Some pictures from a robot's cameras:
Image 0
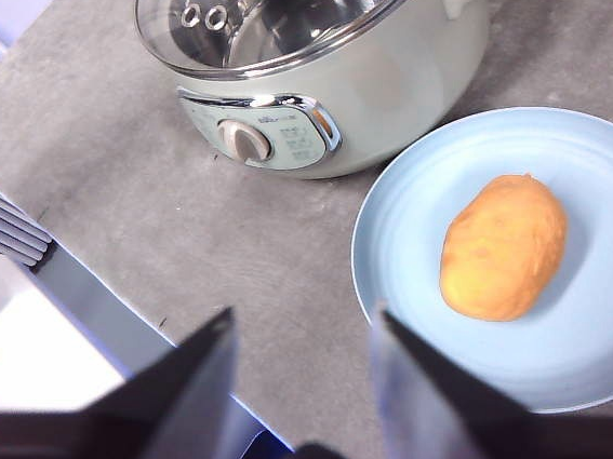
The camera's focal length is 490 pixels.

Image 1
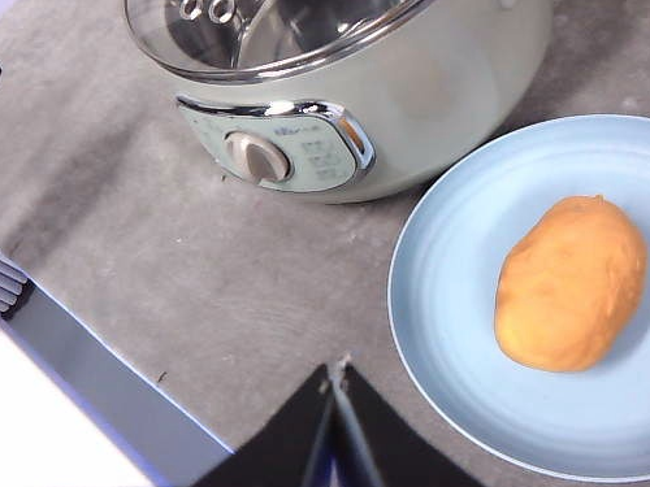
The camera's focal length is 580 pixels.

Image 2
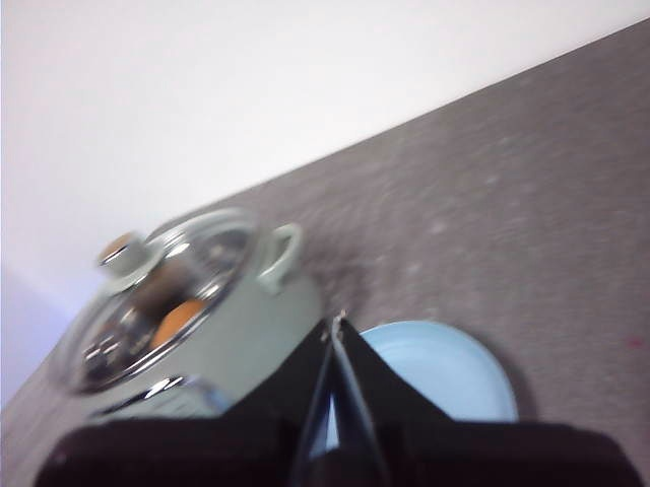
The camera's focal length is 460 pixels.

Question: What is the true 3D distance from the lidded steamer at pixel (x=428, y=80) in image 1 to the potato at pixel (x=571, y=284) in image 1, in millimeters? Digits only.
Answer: 124

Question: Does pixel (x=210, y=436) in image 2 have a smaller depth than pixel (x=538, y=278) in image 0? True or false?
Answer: true

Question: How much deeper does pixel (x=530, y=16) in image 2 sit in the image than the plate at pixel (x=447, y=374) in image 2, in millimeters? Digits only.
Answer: 286

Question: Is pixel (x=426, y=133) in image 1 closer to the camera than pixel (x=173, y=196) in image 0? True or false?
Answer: true

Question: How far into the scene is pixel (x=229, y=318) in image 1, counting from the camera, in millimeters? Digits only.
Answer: 396

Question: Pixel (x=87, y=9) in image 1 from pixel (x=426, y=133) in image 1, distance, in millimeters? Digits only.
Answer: 502

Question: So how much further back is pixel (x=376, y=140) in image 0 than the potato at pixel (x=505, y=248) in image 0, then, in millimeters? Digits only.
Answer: 73

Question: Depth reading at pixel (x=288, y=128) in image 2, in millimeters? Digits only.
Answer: 854

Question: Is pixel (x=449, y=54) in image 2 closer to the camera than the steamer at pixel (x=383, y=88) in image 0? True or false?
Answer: false

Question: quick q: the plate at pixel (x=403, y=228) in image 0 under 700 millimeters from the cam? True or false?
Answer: true

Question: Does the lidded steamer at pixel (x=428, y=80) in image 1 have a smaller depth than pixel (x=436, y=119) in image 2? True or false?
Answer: true

